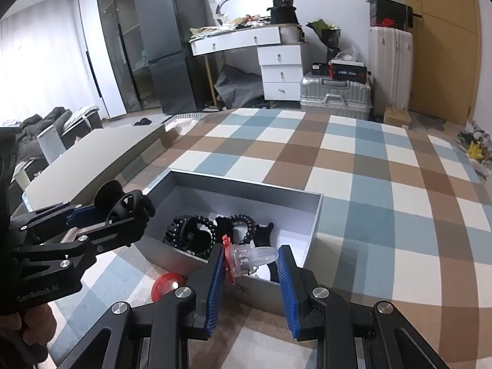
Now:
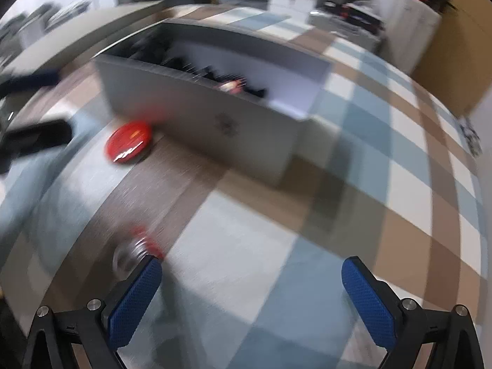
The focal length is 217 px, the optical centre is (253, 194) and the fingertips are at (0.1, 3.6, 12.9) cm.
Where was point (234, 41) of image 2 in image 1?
[237, 189]
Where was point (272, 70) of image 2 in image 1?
[273, 207]
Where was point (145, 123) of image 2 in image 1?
[176, 273]
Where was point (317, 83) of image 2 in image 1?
[313, 214]
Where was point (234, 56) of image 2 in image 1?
[238, 199]
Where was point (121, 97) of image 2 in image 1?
[153, 254]
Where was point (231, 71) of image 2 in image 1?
[239, 212]
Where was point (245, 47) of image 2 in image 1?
[246, 194]
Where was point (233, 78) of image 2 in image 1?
[242, 221]
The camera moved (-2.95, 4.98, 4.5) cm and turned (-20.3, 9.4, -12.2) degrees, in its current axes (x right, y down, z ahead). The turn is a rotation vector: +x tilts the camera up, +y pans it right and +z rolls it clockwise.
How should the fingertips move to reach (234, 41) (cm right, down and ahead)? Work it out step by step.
Same point in image 1: (237, 189)
Lens distortion: too large to triangulate
Depth by eye ~ 16.7 cm
Right of the camera ~ -1.7 cm
Down from the camera ~ -14.4 cm
Offset = (right, down, depth) - fingertips = (-1.7, -14.4, 16.7) - (0.1, 3.6, 12.9) = (-1.8, -18.0, 3.8) cm
Would the fingertips close on that exact spot? no
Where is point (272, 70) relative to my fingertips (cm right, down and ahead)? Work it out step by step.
Same point in image 1: (273, 207)
Lens distortion: too large to triangulate
Depth by eye ~ 17.7 cm
Right of the camera ~ 1.8 cm
Down from the camera ~ -11.6 cm
Offset = (right, down, depth) - fingertips = (1.8, -11.6, 17.7) - (0.1, 3.6, 12.9) = (1.7, -15.2, 4.8) cm
Would the fingertips close on that exact spot? no
